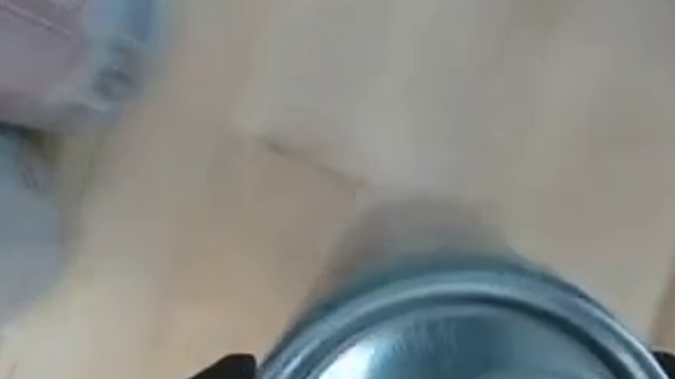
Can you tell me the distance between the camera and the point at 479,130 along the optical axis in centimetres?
20.5

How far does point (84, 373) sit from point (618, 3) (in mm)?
183

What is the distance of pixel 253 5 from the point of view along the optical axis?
0.707 ft

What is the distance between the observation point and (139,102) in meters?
0.221

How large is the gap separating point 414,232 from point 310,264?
3.1cm

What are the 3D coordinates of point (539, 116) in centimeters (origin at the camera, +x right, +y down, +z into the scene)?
(5.5, -1.9, 20.2)

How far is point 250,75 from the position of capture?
8.48 inches

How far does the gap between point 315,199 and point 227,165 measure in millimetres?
27

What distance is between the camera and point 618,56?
0.199 m

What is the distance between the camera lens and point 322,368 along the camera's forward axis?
81 millimetres

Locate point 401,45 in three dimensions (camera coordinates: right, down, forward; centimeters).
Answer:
(1.8, -3.9, 20.8)

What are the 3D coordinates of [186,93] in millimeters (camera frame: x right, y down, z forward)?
(-42, -26, 218)

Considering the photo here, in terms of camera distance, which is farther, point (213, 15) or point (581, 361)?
point (213, 15)

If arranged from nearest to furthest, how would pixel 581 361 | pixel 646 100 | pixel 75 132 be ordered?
pixel 581 361 < pixel 646 100 < pixel 75 132

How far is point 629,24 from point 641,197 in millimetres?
46

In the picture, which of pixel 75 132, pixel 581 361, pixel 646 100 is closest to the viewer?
pixel 581 361

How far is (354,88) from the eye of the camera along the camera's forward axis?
210 mm

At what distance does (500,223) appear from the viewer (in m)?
0.203

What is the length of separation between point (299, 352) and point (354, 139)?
13.4 cm

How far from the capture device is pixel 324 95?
0.695ft

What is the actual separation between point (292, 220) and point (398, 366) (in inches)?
5.26
